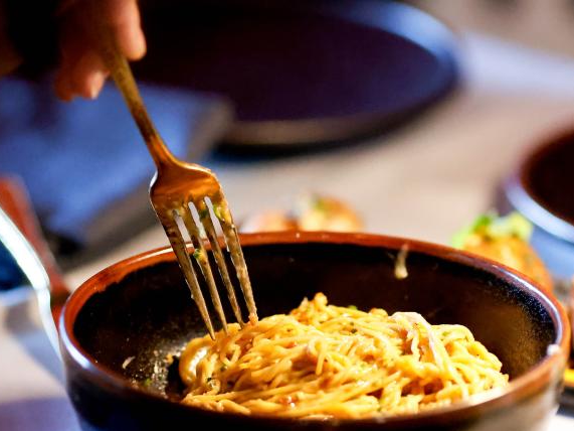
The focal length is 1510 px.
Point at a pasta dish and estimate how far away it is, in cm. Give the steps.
Location: (336, 366)
Edges: (179, 369), (499, 360)
Apparent size = √((499 − 179)² + (369 − 360)²) = 320 px
Physical size ≈ 10.4 cm
Distance = focal length × physical size / apparent size = 1510 × 10.4 / 320 = 49.1 cm
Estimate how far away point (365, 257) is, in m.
0.535
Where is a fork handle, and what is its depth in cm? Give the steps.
Location: (130, 90)
Edges: (91, 3), (164, 164)
Apparent size = √((164 − 91)² + (164 − 3)²) = 177 px
Physical size ≈ 6.1 cm
Distance = focal length × physical size / apparent size = 1510 × 6.1 / 177 = 52.0 cm
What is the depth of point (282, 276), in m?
0.543
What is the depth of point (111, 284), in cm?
50.6
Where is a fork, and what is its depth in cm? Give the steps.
Location: (186, 204)
Edges: (99, 14), (243, 322)
Apparent size = √((243 − 99)² + (322 − 14)²) = 340 px
Physical size ≈ 11.6 cm
Distance = focal length × physical size / apparent size = 1510 × 11.6 / 340 = 51.5 cm
